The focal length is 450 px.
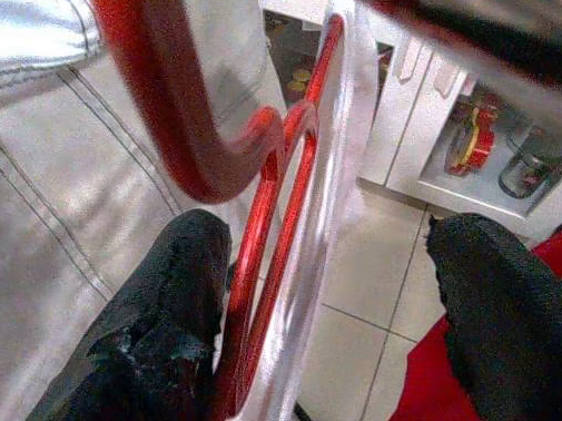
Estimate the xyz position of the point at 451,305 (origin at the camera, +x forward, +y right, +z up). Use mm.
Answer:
(92, 36, -20)

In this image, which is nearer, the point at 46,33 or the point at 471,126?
the point at 46,33

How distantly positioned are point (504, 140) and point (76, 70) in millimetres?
861

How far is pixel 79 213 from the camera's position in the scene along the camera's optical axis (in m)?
0.271

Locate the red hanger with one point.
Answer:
(268, 154)

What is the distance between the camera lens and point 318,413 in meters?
0.866

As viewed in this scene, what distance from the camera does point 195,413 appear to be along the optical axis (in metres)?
0.070

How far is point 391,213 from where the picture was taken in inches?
42.05

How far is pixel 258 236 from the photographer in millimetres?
103

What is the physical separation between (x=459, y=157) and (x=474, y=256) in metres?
0.911

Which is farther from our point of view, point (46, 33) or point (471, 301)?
point (46, 33)

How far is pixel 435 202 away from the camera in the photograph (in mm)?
1013

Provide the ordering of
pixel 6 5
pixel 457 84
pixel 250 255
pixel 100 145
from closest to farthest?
1. pixel 250 255
2. pixel 6 5
3. pixel 100 145
4. pixel 457 84

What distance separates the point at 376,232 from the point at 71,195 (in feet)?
2.813

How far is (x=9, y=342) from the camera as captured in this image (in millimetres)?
240

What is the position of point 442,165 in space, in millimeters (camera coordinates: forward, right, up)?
(998, 368, 102)

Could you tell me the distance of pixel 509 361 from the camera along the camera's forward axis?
7.0 centimetres

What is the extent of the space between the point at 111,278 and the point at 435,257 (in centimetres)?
24.5
